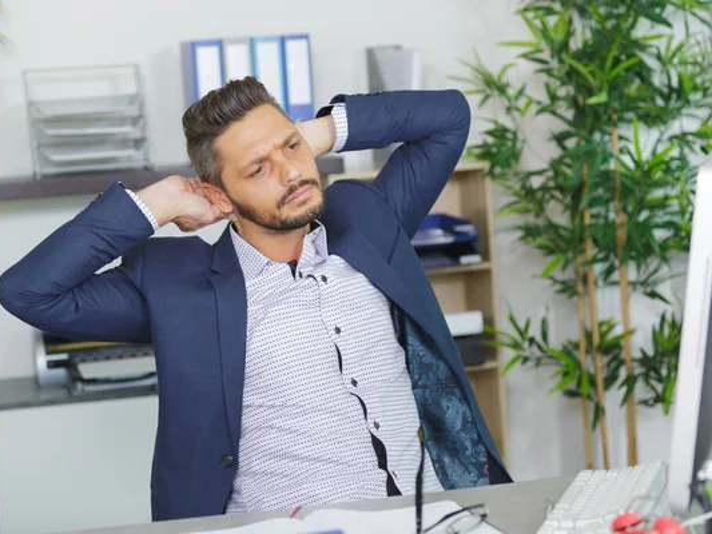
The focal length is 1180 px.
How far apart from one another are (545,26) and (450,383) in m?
1.70

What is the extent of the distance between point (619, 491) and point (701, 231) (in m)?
0.53

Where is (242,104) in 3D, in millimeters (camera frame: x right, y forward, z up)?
(-216, 2238, 309)

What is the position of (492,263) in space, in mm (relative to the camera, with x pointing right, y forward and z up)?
(425, 3676, 10)

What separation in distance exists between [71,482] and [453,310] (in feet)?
4.47

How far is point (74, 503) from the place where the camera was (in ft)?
11.0

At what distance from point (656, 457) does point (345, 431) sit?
2.35 m

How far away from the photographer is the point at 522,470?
4.13 metres

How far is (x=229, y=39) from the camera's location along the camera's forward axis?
3512 mm

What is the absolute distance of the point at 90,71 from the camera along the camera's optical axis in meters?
3.64

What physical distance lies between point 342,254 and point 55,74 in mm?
1712

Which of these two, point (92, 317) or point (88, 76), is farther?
point (88, 76)

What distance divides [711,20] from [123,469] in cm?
239

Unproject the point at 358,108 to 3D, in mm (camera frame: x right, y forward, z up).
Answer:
(5, 2381, 320)

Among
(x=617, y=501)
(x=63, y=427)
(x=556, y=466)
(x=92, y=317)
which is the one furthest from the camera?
(x=556, y=466)

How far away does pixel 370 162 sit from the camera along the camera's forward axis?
3.82 metres

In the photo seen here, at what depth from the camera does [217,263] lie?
226 centimetres

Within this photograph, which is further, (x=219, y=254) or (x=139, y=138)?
(x=139, y=138)

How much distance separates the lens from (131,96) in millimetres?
3478

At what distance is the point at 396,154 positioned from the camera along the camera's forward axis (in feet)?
8.15

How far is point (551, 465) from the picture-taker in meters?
4.16

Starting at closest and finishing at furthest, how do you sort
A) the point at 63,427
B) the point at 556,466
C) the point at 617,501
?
1. the point at 617,501
2. the point at 63,427
3. the point at 556,466

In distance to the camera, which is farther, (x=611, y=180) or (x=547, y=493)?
(x=611, y=180)
